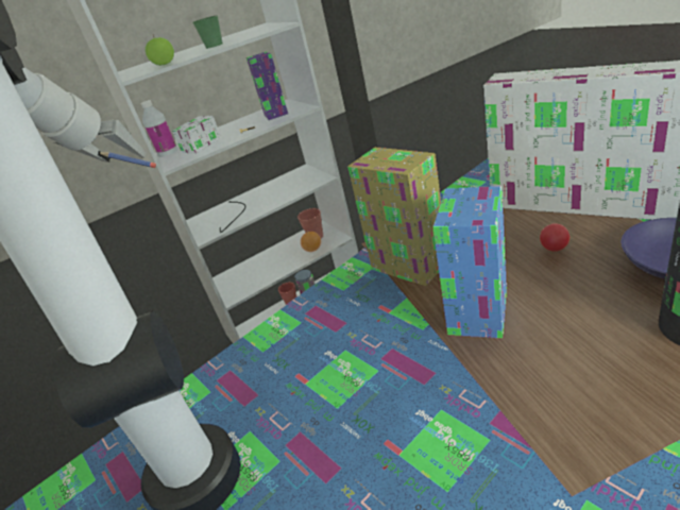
Can you tell if the ball at (555, 237) is more than 10 inches away from the camera? Return a boolean.
=> true
Can you tell if the box at (472, 260) is more than 30 inches away from the camera? Return a boolean.
=> false
Can you tell if point (487, 236) is more than 50 inches away from the camera? Return a boolean.
=> false
Can you tell if point (482, 192) is more than 40 inches away from the camera? Return a boolean.
=> false
Can you tell if point (237, 395) is more than 11 inches away from the camera? Return a boolean.
=> true
Can you tell if point (188, 286) is more than 50 inches away from the camera? Return a boolean.
=> true
